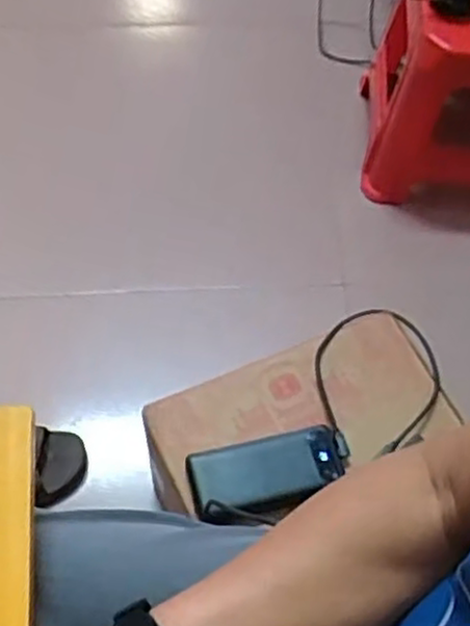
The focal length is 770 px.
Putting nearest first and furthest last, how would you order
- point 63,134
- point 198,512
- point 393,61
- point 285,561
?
point 285,561 < point 198,512 < point 393,61 < point 63,134

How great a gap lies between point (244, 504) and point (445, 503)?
0.359 meters

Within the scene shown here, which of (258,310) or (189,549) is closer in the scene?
(189,549)

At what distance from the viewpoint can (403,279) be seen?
1164 millimetres

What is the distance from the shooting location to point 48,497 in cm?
95.2

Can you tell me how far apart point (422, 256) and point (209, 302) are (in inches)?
12.77

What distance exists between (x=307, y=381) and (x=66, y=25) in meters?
0.862

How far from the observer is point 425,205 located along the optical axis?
3.902ft

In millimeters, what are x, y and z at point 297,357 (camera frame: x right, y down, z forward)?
(69, 50, 843)

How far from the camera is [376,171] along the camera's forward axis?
1.206 meters

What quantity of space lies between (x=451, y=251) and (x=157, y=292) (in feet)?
1.455

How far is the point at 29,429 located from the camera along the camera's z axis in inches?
20.50

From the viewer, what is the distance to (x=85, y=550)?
526 millimetres

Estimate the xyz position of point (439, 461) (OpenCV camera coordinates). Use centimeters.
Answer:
(11.3, 8.2, 41.8)

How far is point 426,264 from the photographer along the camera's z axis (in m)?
1.166

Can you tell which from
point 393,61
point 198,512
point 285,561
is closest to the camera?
point 285,561

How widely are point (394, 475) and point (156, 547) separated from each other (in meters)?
0.200

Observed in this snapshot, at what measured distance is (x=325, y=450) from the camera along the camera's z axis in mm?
772

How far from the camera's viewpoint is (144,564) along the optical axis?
0.529 metres

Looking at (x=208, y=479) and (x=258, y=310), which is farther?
(x=258, y=310)

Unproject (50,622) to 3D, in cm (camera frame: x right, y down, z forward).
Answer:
(-12.3, 20.6, 48.7)

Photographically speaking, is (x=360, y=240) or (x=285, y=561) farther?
(x=360, y=240)

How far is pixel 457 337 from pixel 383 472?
2.505ft
